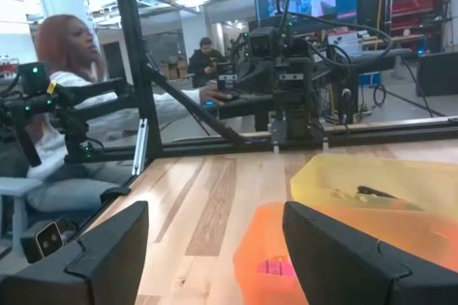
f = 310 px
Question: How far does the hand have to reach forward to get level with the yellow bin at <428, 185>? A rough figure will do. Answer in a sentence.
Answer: Projected onto the approach axis, the distance from the fingertips to the yellow bin at <428, 185> comes to 28 cm.

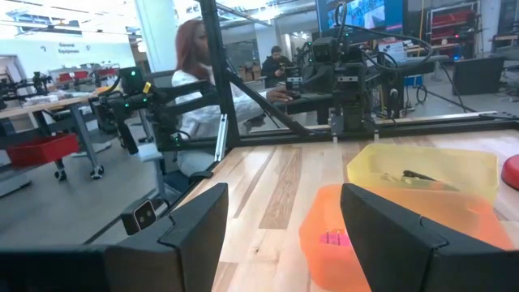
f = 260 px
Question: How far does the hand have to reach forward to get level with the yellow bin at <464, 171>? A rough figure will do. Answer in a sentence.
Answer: Projected onto the approach axis, the distance from the fingertips to the yellow bin at <464, 171> comes to 28 cm.

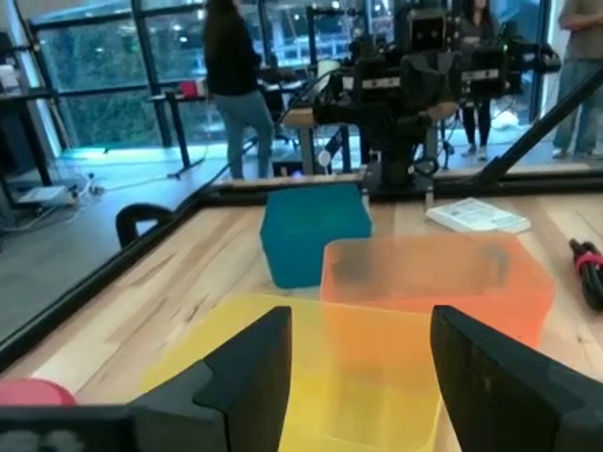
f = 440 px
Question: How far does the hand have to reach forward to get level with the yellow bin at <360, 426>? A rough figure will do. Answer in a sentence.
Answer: Projected onto the approach axis, the distance from the fingertips to the yellow bin at <360, 426> comes to 15 cm.

